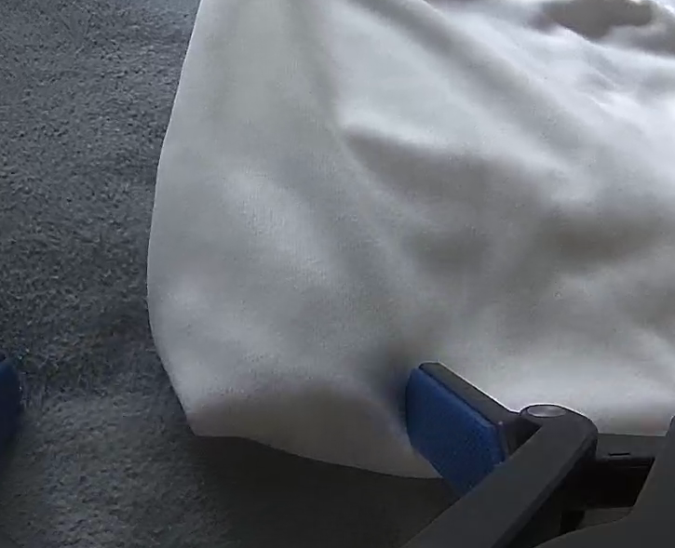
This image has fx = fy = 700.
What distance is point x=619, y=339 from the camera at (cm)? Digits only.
17.8

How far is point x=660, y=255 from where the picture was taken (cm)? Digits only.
19.0

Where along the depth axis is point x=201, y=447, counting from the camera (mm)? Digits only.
146

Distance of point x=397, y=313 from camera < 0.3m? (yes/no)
yes

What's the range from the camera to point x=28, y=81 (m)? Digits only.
0.185

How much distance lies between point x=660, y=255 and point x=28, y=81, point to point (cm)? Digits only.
19.3

